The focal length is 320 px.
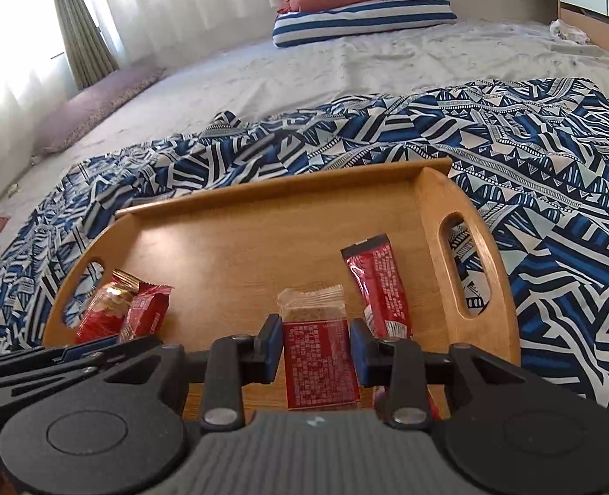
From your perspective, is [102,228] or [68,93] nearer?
[102,228]

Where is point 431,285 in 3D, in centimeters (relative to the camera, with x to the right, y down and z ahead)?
(8.6, 2.6, 20.6)

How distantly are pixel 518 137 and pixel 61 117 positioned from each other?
151.7 centimetres

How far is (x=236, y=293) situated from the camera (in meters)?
0.242

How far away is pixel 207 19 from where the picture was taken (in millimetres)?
1199

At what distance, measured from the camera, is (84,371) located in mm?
100

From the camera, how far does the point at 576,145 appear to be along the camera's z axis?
258 millimetres

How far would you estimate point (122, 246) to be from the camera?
1.031ft

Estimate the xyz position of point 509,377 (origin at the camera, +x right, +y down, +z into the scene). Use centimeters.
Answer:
(5.2, 3.3, 6.5)

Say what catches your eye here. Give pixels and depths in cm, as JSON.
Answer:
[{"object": "thin red packet", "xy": [379, 286], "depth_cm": 19.9}, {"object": "red cereal bar", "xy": [319, 351], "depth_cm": 13.3}, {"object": "wooden tray", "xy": [277, 212], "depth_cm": 29.5}]

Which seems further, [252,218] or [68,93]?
[68,93]

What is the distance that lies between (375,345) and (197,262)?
0.217 meters

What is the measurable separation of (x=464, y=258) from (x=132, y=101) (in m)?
1.312

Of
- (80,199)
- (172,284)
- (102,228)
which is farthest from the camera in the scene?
(80,199)

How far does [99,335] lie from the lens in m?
0.202

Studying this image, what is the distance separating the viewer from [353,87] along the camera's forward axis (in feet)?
1.668

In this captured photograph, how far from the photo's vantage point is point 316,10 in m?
0.902

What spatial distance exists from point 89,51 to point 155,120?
3.475 feet
